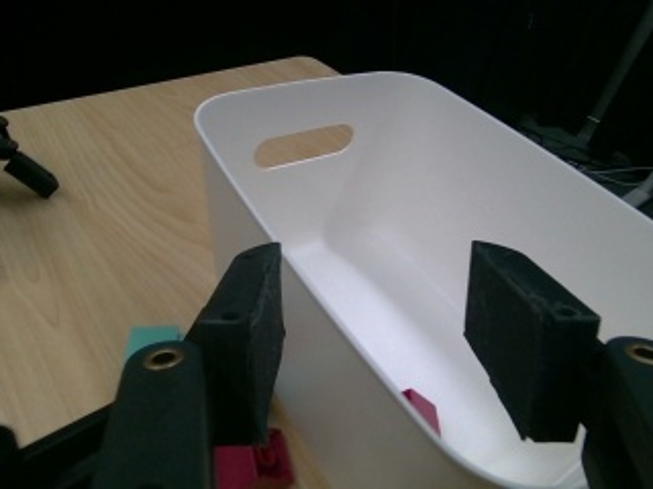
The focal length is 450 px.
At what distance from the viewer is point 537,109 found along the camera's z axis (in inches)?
85.90

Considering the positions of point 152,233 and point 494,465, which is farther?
point 152,233

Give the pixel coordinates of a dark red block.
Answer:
(423, 406)

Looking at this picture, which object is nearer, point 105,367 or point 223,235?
point 223,235

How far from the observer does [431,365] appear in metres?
0.316

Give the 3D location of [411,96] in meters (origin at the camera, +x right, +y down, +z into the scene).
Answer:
(0.063, -0.111, 0.330)

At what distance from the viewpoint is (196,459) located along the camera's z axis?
0.161ft

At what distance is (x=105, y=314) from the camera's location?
321 millimetres

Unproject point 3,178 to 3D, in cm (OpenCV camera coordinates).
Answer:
(-29.8, -6.1, 41.4)

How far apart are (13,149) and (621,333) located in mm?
470

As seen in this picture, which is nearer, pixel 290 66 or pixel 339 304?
pixel 339 304

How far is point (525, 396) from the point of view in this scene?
74 mm

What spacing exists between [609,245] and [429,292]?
0.146m

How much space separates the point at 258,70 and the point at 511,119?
5.750 feet

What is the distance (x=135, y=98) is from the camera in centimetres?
54.9

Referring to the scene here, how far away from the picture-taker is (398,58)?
158.6cm

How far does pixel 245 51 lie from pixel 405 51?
0.665 metres

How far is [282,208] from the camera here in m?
0.350

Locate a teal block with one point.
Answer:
[152,339]
